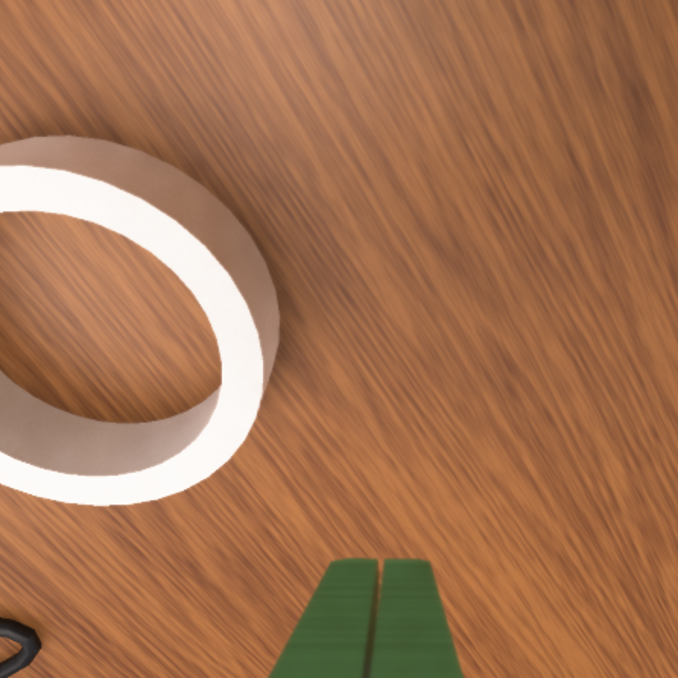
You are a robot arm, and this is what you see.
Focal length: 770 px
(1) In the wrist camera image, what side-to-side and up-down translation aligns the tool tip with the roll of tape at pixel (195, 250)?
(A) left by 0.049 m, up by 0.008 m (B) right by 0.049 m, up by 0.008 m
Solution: (A) left by 0.049 m, up by 0.008 m
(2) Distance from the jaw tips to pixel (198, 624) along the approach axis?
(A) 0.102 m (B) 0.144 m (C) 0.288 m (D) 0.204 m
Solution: (A) 0.102 m
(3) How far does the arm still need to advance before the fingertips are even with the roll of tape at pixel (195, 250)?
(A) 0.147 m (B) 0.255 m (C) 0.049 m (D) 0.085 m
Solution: (D) 0.085 m
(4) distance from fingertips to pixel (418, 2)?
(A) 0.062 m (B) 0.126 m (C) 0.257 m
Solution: (B) 0.126 m
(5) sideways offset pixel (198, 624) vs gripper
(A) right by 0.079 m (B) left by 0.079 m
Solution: (B) left by 0.079 m
